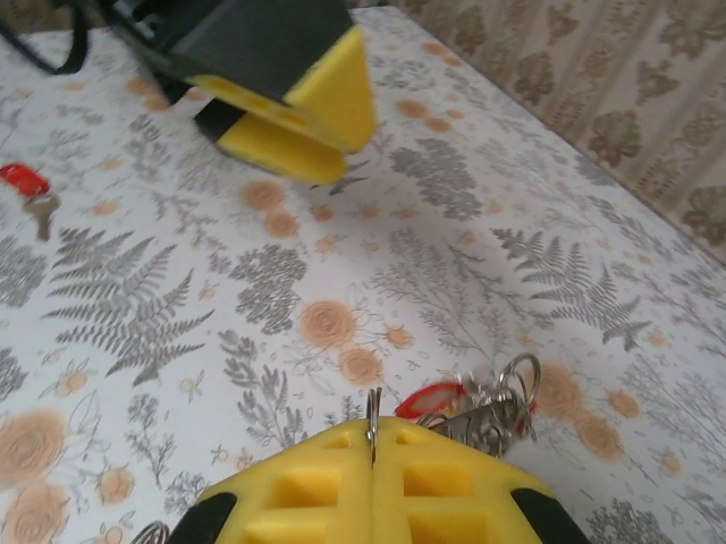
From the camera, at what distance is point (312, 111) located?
14.3 centimetres

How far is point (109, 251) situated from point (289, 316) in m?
0.151

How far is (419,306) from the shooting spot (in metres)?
0.355

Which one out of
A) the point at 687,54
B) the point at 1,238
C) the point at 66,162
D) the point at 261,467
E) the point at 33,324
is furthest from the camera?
the point at 687,54

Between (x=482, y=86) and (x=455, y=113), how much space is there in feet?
0.313

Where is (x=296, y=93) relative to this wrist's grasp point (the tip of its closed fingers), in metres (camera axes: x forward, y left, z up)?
(0.045, 0.023, 0.091)

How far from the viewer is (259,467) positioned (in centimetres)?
7.1

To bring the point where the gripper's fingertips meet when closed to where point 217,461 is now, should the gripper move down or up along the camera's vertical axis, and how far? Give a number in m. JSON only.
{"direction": "down", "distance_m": 0.077}

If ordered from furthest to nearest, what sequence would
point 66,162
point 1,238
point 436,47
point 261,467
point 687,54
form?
point 436,47, point 687,54, point 66,162, point 1,238, point 261,467

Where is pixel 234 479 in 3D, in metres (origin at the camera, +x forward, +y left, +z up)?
(0.067, 0.020, -0.032)

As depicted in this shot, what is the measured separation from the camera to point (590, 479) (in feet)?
0.945

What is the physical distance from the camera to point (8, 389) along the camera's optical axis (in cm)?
26.6

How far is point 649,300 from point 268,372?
1.121ft

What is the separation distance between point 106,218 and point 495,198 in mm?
361

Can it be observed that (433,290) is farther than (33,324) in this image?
Yes

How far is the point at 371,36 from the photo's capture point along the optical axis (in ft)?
2.128

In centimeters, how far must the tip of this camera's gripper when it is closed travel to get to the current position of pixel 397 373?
22.6

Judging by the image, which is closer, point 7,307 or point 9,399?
point 9,399

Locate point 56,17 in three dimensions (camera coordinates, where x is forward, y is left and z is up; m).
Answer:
(0.578, 0.409, 0.335)

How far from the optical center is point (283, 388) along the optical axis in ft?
0.966

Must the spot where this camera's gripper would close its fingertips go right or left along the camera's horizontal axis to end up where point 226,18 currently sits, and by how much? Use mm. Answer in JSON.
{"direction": "left", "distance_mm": 43}

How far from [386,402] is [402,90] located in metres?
0.418

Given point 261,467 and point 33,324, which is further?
point 33,324

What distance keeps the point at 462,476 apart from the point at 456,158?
457mm

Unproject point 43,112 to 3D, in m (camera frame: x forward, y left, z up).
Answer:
(0.430, 0.317, 0.156)

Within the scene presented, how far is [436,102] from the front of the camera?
0.559m

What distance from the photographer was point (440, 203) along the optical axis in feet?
1.436
